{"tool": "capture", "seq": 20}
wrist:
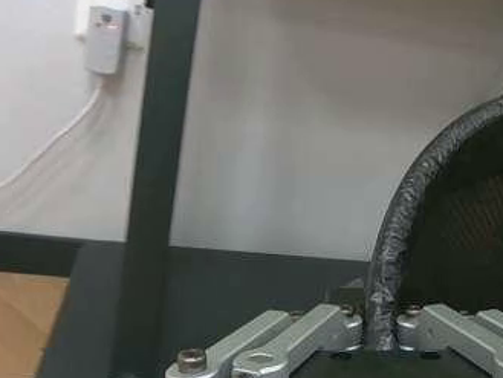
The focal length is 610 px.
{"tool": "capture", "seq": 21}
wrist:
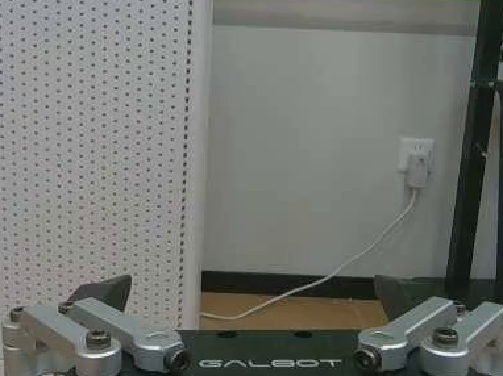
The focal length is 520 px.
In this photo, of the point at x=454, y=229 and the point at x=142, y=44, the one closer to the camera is the point at x=142, y=44.
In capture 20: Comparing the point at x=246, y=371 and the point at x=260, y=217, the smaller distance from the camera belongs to the point at x=246, y=371.
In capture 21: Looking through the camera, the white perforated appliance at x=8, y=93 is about 74.3 cm away.
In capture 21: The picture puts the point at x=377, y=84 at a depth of 128.1 cm.
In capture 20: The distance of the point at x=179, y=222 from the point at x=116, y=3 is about 31.8 cm.
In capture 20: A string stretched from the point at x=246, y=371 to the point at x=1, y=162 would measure 81.2 cm.
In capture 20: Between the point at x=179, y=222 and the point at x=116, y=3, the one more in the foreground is the point at x=116, y=3.
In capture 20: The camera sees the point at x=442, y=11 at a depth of 81.8 cm.
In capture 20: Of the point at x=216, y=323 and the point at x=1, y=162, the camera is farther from the point at x=1, y=162.
